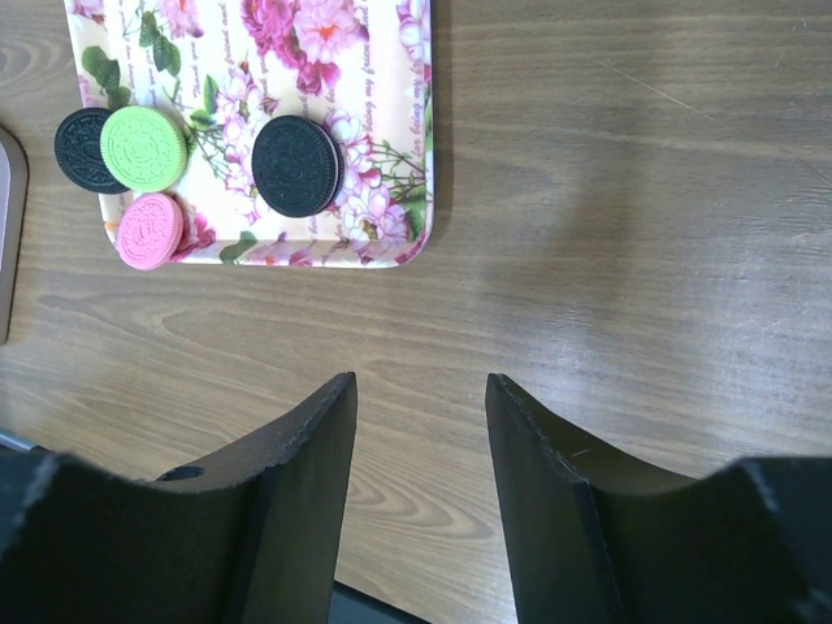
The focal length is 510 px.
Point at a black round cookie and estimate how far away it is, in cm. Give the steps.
Position in the image: (79, 159)
Edges: (78, 111), (96, 191)
Size in the image = sqrt((96 - 78)**2 + (191 - 111)**2) = 82 px
Physical size ~ 4.3 cm
Depth = focal length * physical size / size in the image = 510 * 4.3 / 82 = 26.7 cm
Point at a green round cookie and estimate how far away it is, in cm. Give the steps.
Position in the image: (143, 146)
Edges: (144, 107), (144, 191)
Size in the image = 191 - 107 = 84 px
Physical size ~ 4.3 cm
Depth = focal length * physical size / size in the image = 510 * 4.3 / 84 = 26.1 cm
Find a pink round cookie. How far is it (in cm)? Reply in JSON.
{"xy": [148, 237], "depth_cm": 28.0}
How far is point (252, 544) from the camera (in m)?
0.066
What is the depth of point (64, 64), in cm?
30.8
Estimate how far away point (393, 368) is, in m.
0.255
